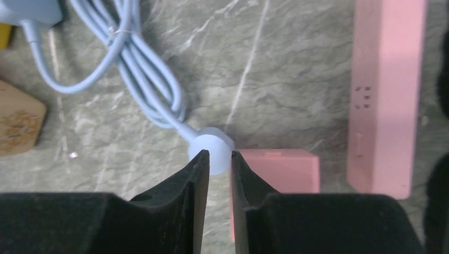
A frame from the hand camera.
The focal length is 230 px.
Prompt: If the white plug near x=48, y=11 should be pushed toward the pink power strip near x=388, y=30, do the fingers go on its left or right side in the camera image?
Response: Left.

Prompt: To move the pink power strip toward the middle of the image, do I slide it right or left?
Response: Left.

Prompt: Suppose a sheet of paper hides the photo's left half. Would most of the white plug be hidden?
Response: Yes.

